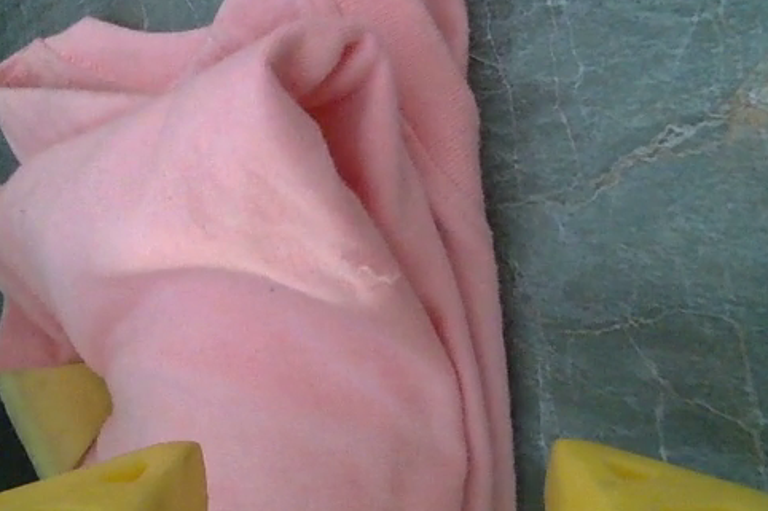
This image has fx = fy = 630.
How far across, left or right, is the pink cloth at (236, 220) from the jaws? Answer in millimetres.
23 to the left
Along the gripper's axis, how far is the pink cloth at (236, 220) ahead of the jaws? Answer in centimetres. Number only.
2.7
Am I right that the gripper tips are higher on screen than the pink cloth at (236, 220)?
no
